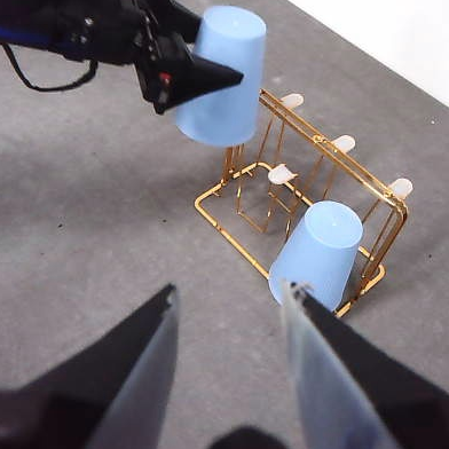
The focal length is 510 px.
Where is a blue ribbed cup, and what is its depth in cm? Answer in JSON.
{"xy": [220, 118], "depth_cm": 48.6}
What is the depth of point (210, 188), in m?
0.68
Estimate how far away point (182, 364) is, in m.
0.53
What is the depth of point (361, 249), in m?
0.64
